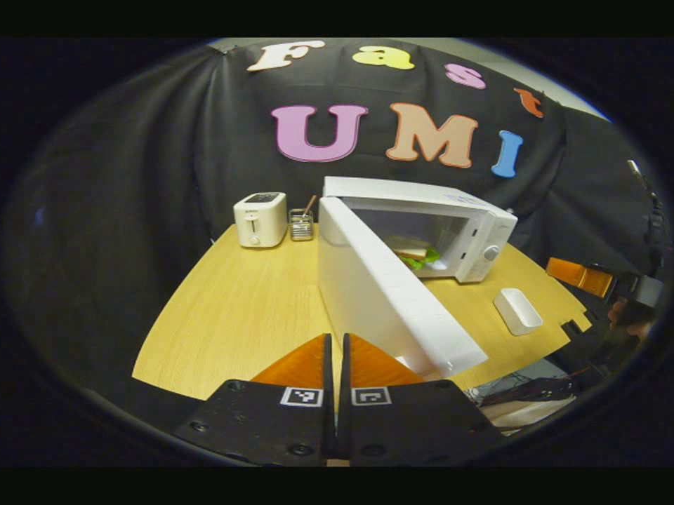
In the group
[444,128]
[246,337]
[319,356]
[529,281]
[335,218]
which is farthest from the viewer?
[444,128]

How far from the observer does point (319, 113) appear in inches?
24.09

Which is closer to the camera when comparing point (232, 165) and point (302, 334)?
point (302, 334)

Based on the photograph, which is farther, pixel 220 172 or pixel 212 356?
pixel 220 172

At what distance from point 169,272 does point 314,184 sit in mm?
596

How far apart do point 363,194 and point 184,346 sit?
17.13 inches

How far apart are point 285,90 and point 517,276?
103.6 cm

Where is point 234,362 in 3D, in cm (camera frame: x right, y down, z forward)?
(-16.0, 19.3, 28.3)

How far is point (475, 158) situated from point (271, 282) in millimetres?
873

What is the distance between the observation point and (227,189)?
0.708 meters

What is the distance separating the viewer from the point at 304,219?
0.703 meters

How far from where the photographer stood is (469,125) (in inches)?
24.09

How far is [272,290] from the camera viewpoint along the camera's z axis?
0.460 metres

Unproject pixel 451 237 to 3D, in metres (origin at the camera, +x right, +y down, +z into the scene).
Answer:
(0.273, -0.042, 0.486)

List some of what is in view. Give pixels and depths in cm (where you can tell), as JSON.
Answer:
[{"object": "white microwave", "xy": [479, 231], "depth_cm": 41.1}, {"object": "white toaster", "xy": [260, 219], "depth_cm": 56.2}, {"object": "small white tray", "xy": [517, 311], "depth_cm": 34.8}, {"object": "sandwich", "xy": [412, 252], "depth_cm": 48.5}, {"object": "wire holder", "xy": [301, 224]}]

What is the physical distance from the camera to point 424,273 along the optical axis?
50.3 cm

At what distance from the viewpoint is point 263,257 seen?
58.1 centimetres

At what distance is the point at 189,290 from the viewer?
42.0cm
